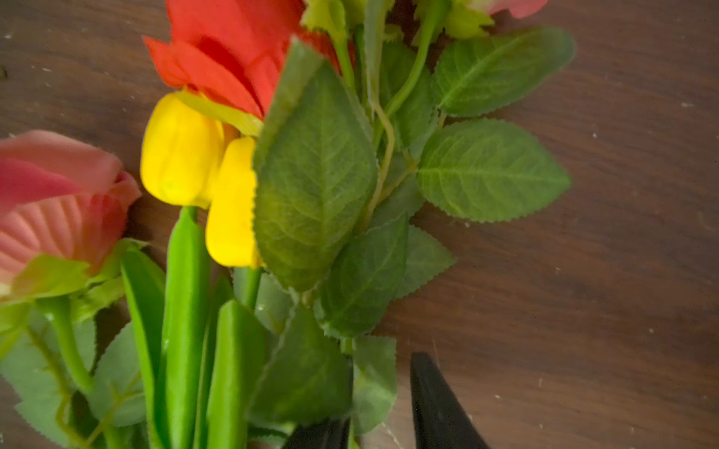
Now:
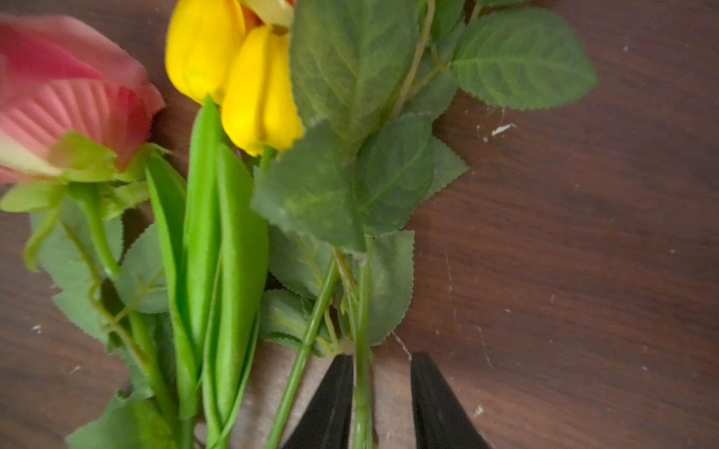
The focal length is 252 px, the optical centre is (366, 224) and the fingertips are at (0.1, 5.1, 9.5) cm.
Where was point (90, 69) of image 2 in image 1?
[60, 180]
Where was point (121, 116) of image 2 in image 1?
[95, 221]
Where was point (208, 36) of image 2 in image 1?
[184, 149]
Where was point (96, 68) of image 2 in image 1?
[67, 176]
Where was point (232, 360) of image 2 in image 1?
out of view
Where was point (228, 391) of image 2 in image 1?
out of view
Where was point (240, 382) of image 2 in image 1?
out of view
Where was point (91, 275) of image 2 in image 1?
[59, 387]
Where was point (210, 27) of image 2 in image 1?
[187, 140]
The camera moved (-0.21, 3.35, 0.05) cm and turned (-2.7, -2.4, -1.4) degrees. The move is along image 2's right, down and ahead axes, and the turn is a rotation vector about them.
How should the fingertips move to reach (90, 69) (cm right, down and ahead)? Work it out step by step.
Same point in image 1: (60, 180)
Lens distortion: small, but non-square pixels can throw off triangulation
Estimated depth ≈ 9.3 cm
Right of the camera ≈ -10.3 cm
Down from the camera ≈ -5.4 cm
Offset = (right, down, depth) - fingertips = (-10.3, -5.4, 9.3) - (0.1, 5.1, 9.5) = (-10.4, -10.5, -0.2) cm
Would the fingertips close on that exact spot? no
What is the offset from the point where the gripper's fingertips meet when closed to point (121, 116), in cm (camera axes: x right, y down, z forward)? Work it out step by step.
Same point in image 1: (95, 221)
Lens distortion: small
With the camera's turn undone = (95, 221) rotated by (2.7, 2.4, 1.4) degrees = (117, 203)
Parallax in y = 203 - 116 = 87 px
Pixels from centre = 203 - 224 = -21 px
Depth = (focal length · move down - pixels from centre · move ahead) / parallax = (252 · 3.35 - (-21) · 0.05) / 87 = (844.2 - (-1.05)) / 87 = 845.25 / 87 = 9.7 cm
Right of the camera ≈ -9.5 cm
Down from the camera ≈ -3.9 cm
Offset = (right, down, depth) - fingertips = (-9.5, -3.9, 9.7) - (0.1, 5.1, 9.5) = (-9.6, -9.0, 0.2) cm
Would the fingertips close on that exact spot? no
